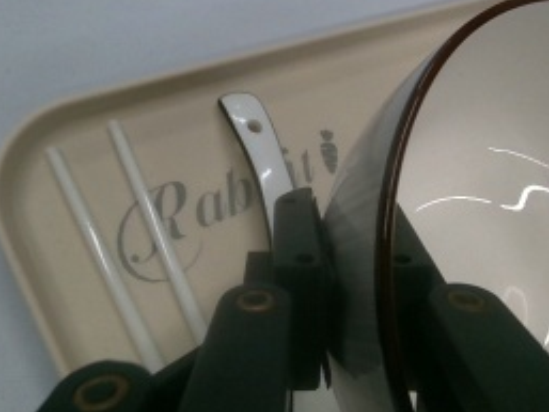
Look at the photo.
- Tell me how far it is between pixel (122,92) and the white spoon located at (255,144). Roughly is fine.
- 5 centimetres.
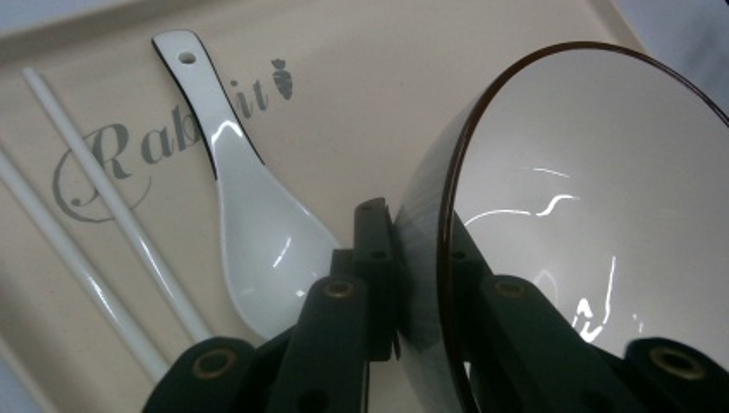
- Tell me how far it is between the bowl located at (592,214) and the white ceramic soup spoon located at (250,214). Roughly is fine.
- 15 centimetres.
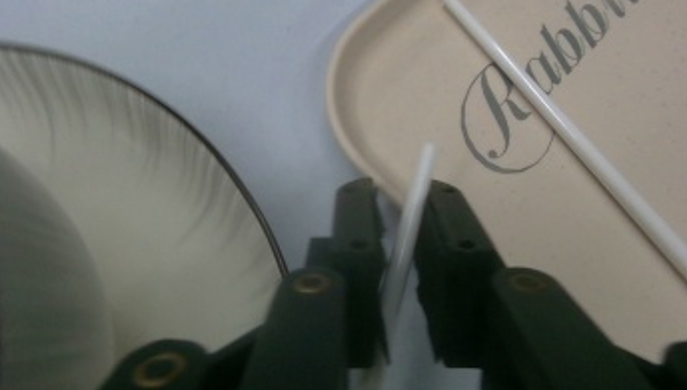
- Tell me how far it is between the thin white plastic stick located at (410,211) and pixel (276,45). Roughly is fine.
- 8 centimetres.
